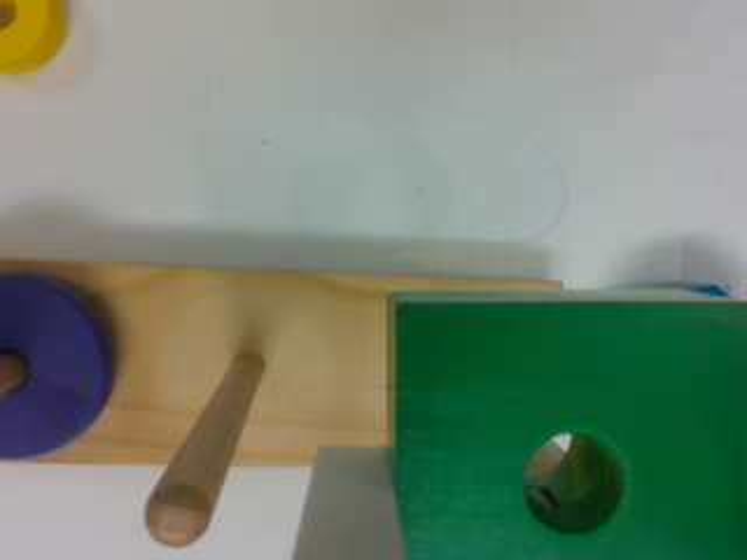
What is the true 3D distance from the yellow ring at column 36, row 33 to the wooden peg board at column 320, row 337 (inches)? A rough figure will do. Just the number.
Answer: 7
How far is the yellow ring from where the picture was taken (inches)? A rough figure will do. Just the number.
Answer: 12
